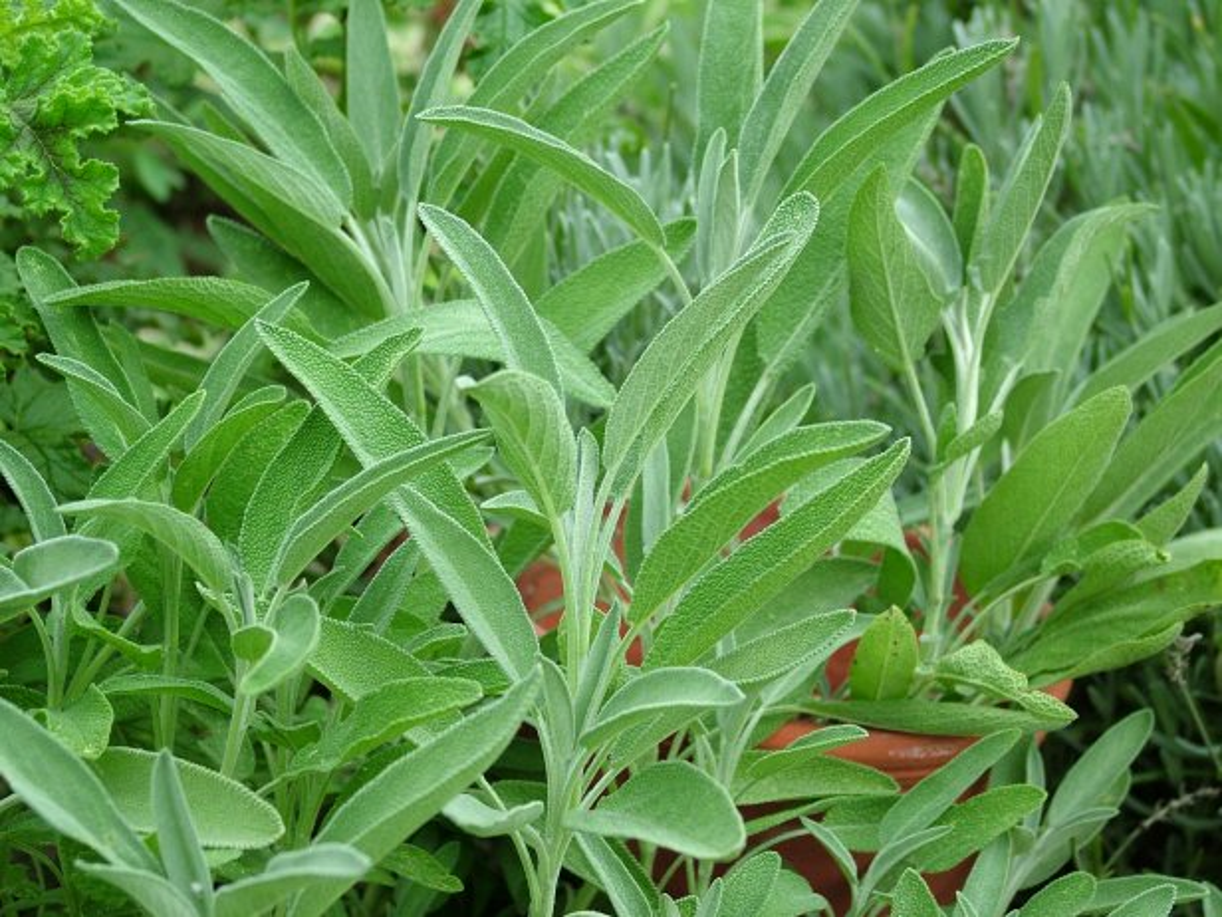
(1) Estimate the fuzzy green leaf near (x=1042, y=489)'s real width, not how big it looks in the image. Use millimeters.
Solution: 24 mm
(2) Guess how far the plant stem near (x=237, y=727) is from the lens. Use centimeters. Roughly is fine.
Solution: 67 cm
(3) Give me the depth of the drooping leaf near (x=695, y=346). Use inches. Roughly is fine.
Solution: 26 in
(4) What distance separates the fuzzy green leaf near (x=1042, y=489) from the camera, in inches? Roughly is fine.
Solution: 32 in
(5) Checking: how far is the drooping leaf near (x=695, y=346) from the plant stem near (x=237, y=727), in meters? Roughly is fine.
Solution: 0.15 m
